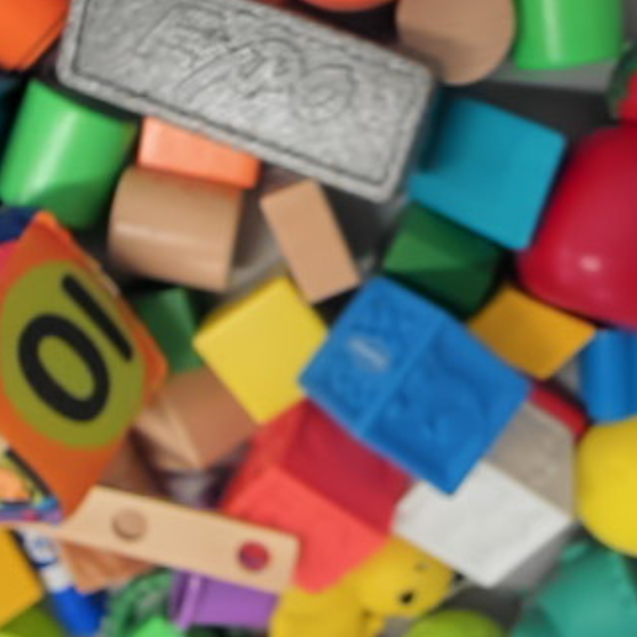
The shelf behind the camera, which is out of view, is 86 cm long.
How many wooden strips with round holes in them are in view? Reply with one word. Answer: One
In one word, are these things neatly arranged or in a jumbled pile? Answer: Jumbled
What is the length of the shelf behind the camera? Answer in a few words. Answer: 86 cm
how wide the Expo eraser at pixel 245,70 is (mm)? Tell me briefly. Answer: Probably around 49 mm.
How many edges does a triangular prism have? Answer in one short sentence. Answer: A triangular prism has nine edges.
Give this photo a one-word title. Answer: Toys
